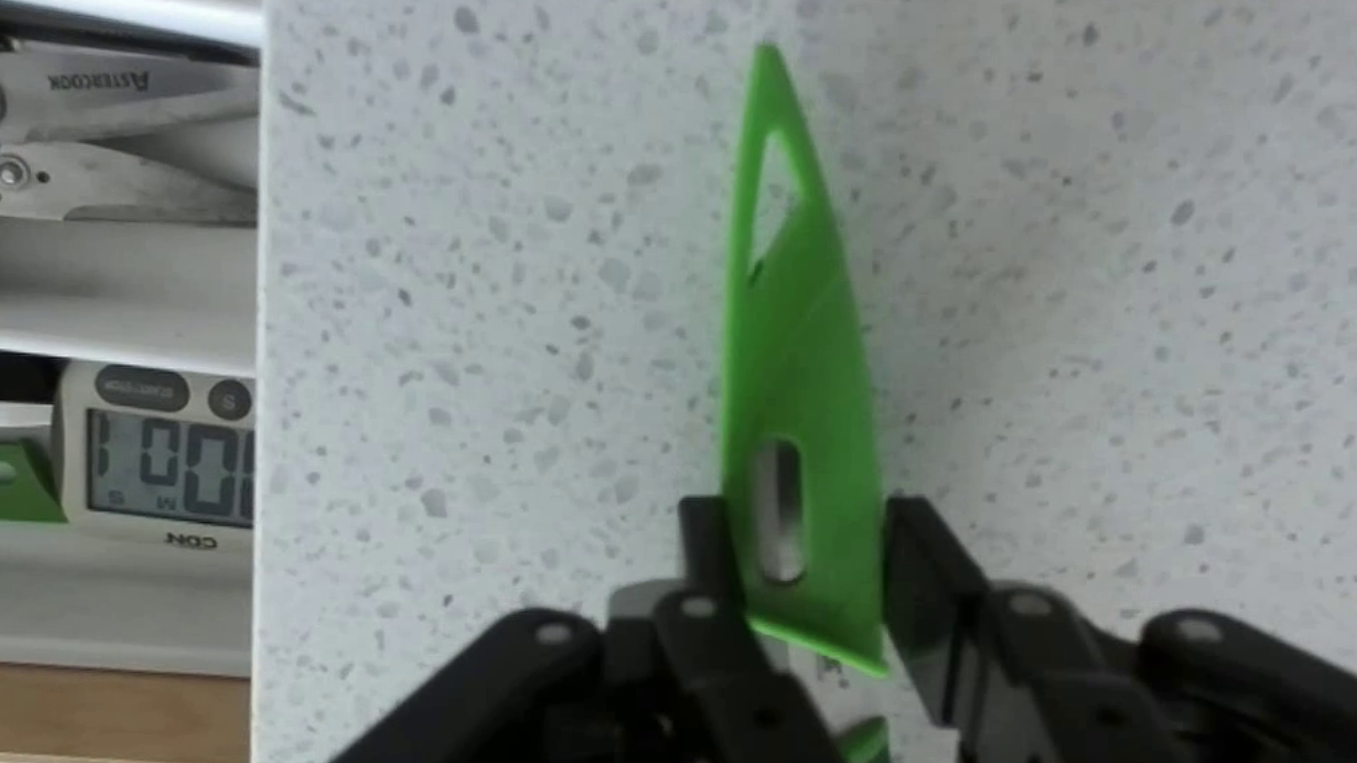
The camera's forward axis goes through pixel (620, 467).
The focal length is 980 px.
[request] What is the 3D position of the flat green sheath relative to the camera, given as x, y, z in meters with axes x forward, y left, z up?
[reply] 0.149, -0.028, 0.019
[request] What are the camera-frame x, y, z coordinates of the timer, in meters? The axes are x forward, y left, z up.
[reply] 0.309, 0.143, 0.008
